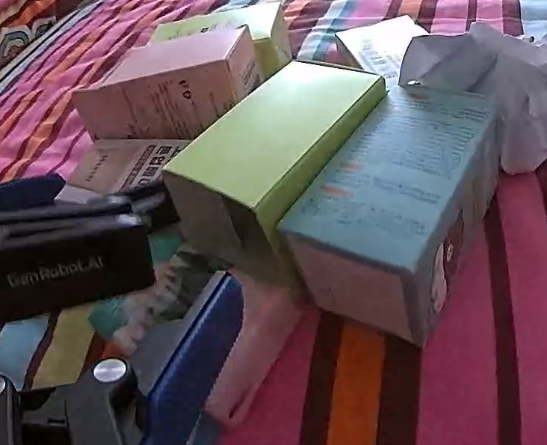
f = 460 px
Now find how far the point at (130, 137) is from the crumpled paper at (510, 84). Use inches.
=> 7.3 inches.
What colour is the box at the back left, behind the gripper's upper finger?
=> Pale pink
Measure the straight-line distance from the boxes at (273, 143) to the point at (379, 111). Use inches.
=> 1.7 inches.
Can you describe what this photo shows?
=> Several small cardboard boxes in different colours are piled together on a striped, multicoloured cloth, with a crumpled white piece of material beside them. Two gripper fingers reach in from the left, close to the boxes.
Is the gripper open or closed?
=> The gripper is open, with a gap between its two fingers.
